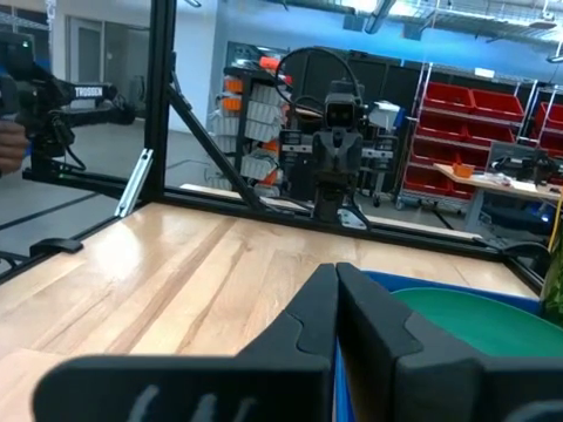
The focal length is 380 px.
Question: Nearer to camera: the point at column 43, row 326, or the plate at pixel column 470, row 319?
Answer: point at column 43, row 326

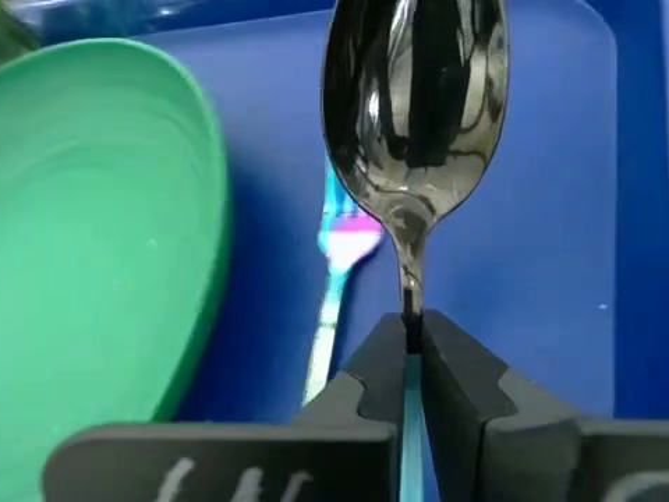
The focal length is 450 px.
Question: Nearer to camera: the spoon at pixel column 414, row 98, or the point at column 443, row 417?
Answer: point at column 443, row 417

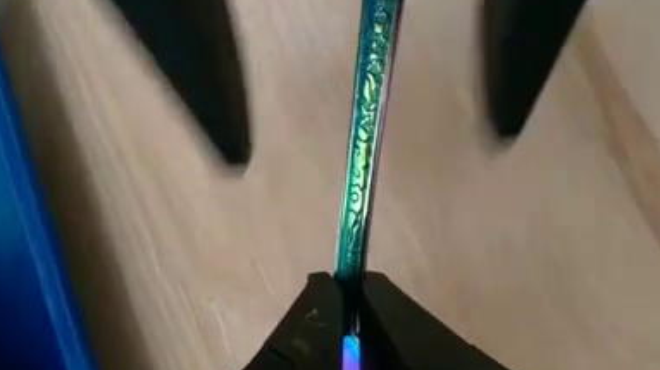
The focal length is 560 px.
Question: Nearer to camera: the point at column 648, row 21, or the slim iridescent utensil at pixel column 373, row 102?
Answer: slim iridescent utensil at pixel column 373, row 102

